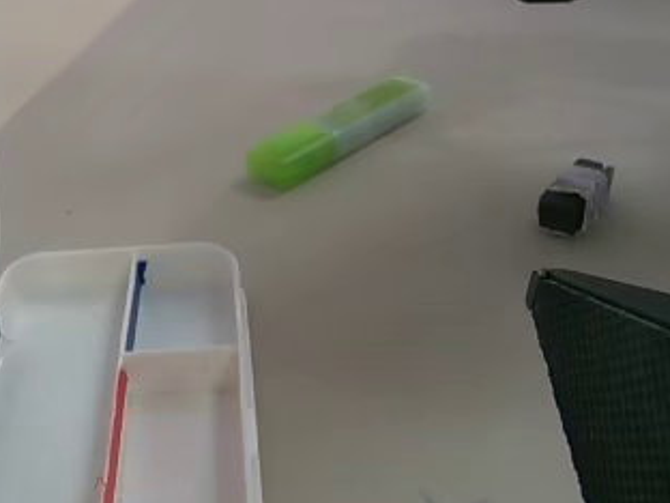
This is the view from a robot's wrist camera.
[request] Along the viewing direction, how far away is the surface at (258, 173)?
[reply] approx. 15.0 in
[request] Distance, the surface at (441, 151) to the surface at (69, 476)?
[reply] approx. 9.5 in
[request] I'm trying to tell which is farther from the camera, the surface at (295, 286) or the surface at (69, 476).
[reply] the surface at (295, 286)
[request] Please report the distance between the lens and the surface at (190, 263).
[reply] approx. 12.2 in
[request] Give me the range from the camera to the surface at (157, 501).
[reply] approx. 9.0 in
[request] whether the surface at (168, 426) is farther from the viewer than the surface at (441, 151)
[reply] no
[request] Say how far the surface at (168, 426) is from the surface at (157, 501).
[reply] approx. 1.1 in
